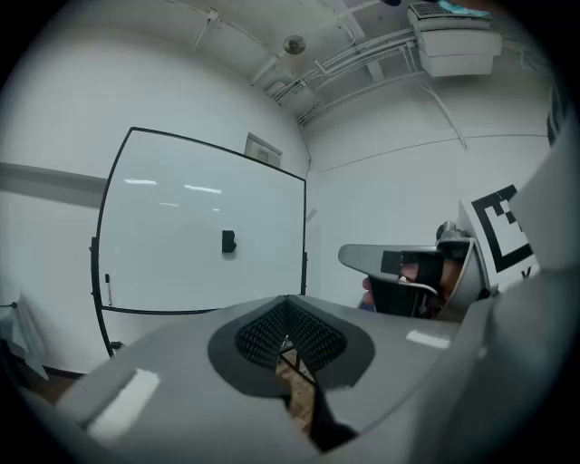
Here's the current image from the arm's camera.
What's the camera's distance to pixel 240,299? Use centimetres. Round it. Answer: Close to 68 cm.
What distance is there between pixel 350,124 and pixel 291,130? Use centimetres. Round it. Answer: approx 78 cm
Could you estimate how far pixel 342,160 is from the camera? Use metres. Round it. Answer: About 1.47 m.
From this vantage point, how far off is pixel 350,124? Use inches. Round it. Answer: Pixel 350,124 sits about 55 in away.
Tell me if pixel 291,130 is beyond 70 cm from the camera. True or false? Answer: true
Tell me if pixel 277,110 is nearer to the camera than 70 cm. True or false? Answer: false
